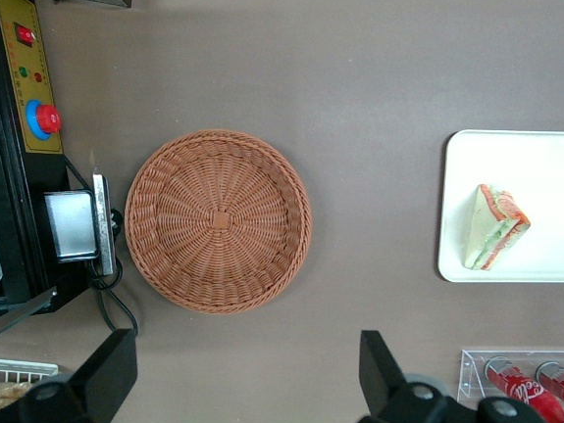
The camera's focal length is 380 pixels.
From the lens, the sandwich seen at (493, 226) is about 581 millimeters away.
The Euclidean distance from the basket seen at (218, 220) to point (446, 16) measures 503 millimeters.
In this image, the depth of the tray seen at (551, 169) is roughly 659 millimeters.
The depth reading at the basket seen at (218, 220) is 631 millimeters.
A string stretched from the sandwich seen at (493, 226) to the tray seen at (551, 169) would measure 190 millimeters.
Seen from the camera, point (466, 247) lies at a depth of 671 millimeters.
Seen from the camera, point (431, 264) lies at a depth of 675 millimeters.
